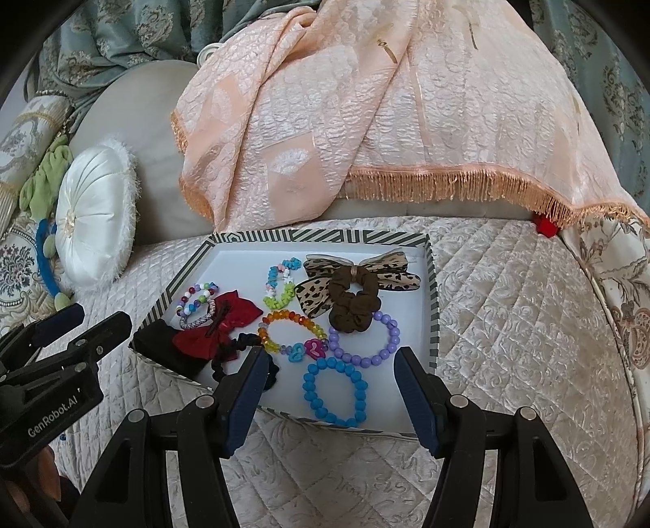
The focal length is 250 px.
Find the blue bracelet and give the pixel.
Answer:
(334, 392)

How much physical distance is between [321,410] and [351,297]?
4.40 inches

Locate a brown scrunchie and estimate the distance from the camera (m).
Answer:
(353, 304), 0.231 m

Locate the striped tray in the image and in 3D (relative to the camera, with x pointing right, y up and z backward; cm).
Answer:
(431, 293), at (10.4, -0.5, -23.5)

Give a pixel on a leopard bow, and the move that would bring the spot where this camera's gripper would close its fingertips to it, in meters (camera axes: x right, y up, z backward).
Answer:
[320,293], offset (-0.009, 0.030, -0.157)

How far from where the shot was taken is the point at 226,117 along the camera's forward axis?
0.32 meters

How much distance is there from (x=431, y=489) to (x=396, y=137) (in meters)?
0.40

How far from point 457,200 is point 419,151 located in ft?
0.37

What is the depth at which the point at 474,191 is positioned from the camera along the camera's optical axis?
0.31m

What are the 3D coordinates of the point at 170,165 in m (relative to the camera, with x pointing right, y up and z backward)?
(-0.336, 0.263, -0.414)

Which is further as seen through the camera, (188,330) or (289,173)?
(289,173)

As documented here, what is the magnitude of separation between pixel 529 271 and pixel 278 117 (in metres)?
0.43

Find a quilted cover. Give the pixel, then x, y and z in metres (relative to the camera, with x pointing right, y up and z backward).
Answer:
(508,324), at (0.193, -0.038, -0.215)

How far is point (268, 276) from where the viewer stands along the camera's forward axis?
1.043 ft

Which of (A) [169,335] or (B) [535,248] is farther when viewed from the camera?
(B) [535,248]

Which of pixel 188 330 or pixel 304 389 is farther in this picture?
pixel 188 330

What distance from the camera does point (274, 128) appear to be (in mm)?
329

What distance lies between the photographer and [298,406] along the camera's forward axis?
20.0 centimetres

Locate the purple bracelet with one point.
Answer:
(366, 337)

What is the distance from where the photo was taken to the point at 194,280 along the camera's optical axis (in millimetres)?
343

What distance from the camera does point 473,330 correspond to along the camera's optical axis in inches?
8.77

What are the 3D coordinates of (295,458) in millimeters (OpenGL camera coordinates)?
(-26, -138, -168)

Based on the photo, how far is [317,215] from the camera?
1.320 ft
